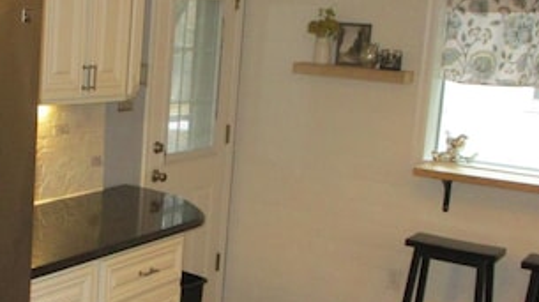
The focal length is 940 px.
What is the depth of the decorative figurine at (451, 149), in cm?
483.2
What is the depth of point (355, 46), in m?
4.980
